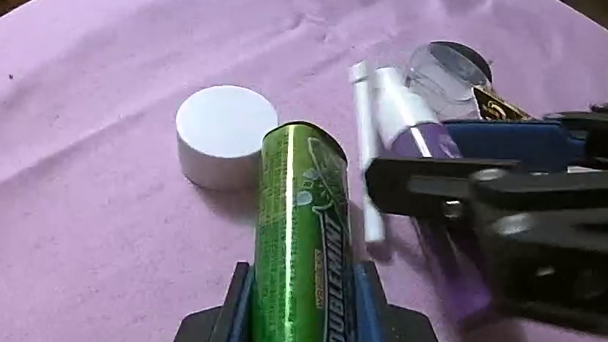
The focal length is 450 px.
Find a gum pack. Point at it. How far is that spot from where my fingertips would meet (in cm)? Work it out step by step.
Where the fingertips would meet: pixel (308, 285), depth ≈ 13.1 cm
Gum pack: pixel (302, 256), depth ≈ 10.6 cm
Forward = object depth - fingertip depth = 10.6 - 13.1 = -2.5 cm
Right of the fingertips ≈ -0.1 cm
Down from the fingertips ≈ -1.3 cm
Straight-line distance = √(forward² + right² + down²) = √((-2.5)² + (-0.1)² + (-1.3)²) = 2.8 cm
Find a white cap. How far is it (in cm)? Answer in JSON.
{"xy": [227, 134], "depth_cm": 13.8}
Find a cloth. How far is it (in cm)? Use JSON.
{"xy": [25, 153], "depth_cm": 13.3}
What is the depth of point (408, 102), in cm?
14.3
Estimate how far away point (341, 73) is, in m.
0.189
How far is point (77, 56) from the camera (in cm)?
16.4
